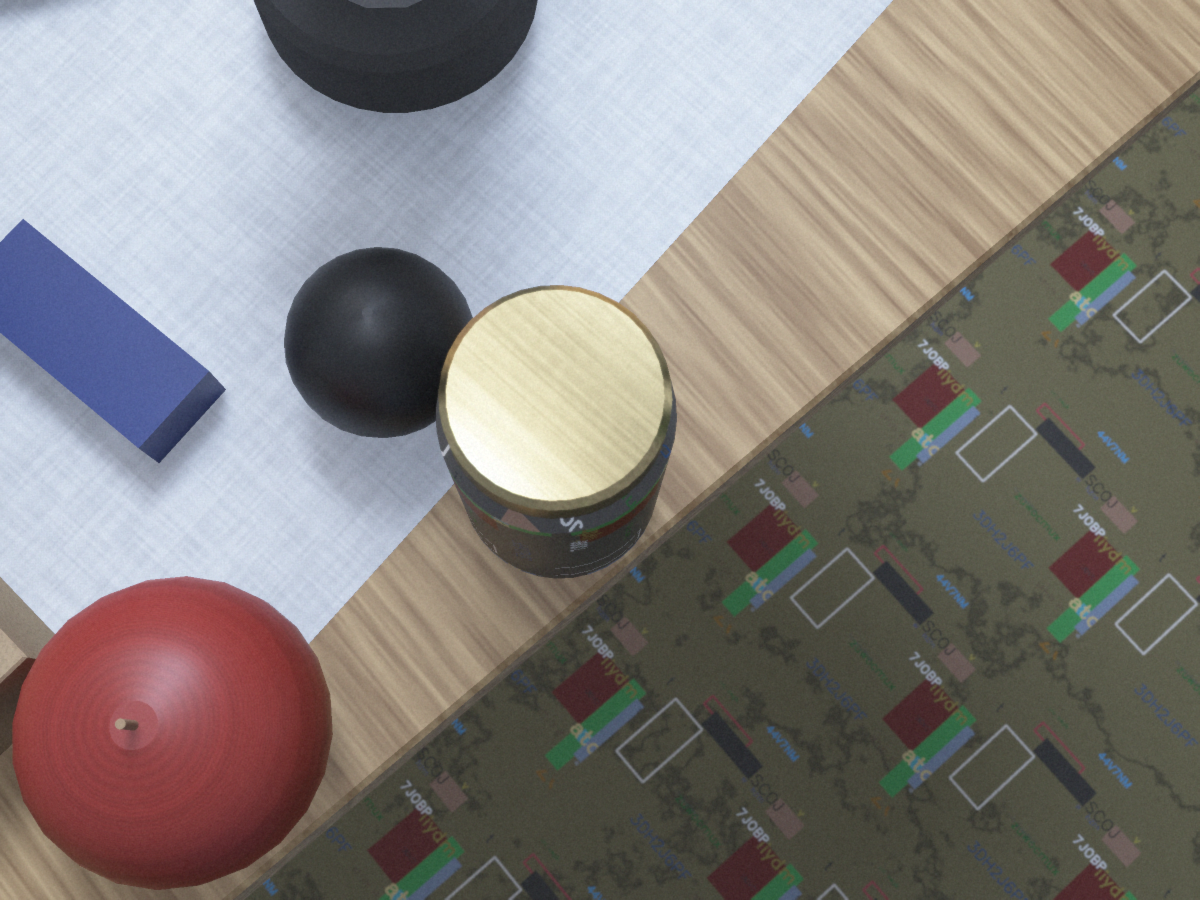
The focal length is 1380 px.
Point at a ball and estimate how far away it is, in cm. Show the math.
Position in the image: (374, 340)
Endpoints: (339, 428), (403, 250)
Apparent size = √((403 - 339)² + (428 - 250)²) = 189 px
Real size ≈ 5.5 cm
Distance = focal length × real size / apparent size = 1380 × 5.5 / 189 = 40.2 cm
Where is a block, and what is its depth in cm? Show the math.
Position in the image: (99, 345)
Endpoints: (58, 381), (124, 302)
Apparent size = √((124 - 58)² + (381 - 302)²) = 103 px
Real size ≈ 3.1 cm
Distance = focal length × real size / apparent size = 1380 × 3.1 / 103 = 41.5 cm
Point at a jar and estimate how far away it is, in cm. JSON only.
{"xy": [557, 428], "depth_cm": 32.5}
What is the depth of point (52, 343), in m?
0.418
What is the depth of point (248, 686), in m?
0.349
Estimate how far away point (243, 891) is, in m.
0.407
